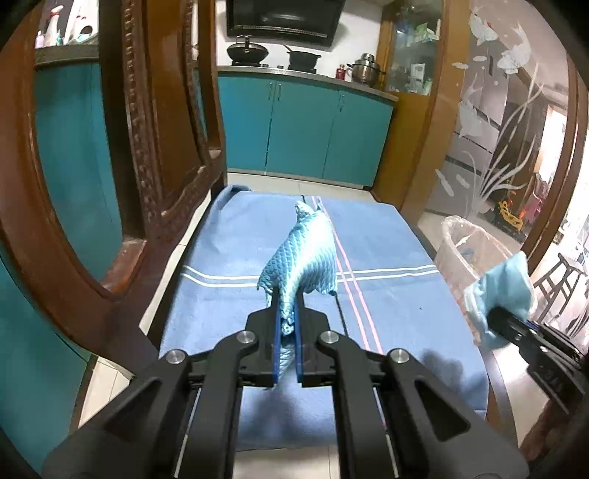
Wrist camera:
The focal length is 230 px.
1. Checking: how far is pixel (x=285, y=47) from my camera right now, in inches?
Looks like 50.0in.
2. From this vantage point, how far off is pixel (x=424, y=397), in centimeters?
Roughly 4.6cm.
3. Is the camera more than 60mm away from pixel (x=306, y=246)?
yes
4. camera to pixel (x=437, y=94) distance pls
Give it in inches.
Around 33.2in.
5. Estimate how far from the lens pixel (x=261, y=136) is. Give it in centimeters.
144.3cm or so.
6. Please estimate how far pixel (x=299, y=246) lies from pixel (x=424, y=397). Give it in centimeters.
Straight line: 9.9cm.
